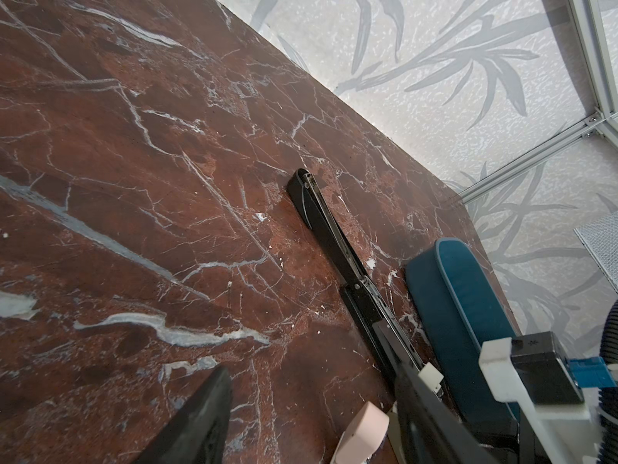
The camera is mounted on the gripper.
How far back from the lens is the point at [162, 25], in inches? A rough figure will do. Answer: 12 in
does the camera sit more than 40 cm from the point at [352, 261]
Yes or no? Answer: no
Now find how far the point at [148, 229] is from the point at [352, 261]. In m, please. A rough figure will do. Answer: 0.20 m
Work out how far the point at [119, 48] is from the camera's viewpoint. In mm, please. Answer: 255 mm
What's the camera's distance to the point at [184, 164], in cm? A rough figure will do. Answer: 24 cm
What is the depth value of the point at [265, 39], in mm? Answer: 462 mm
